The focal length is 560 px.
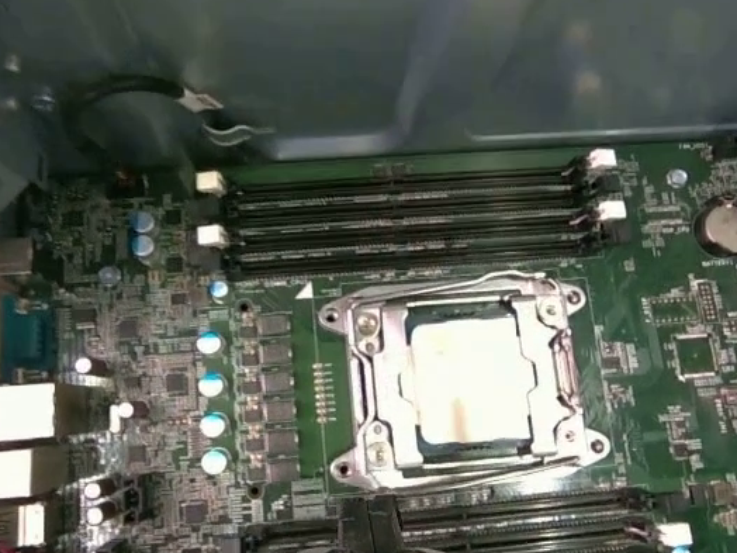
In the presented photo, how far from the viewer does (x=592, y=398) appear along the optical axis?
214 mm

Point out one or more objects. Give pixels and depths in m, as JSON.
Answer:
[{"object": "motherboard", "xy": [168, 380], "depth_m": 0.198}, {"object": "capacitors", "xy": [211, 383], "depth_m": 0.191}]

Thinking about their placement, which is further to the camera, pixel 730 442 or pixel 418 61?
pixel 730 442

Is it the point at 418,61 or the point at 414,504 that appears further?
the point at 414,504

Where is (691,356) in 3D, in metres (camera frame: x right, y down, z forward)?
(0.126, 0.031, 0.222)

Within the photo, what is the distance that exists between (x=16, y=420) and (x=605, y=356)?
0.208m

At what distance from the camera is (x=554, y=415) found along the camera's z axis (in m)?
0.204

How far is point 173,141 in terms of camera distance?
7.83 inches

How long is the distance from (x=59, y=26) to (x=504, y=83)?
0.133 m

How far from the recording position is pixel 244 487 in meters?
0.193

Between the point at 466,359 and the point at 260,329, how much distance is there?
0.075 metres

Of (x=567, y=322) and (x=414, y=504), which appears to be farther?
(x=567, y=322)

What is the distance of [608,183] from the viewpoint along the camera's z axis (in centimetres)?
21.4

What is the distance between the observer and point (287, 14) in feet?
0.486

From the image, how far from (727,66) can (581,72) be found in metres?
0.051

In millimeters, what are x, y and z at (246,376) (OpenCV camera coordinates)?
(-45, 37, 202)

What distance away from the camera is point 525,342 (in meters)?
0.209

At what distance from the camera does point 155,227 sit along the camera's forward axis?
0.675 ft
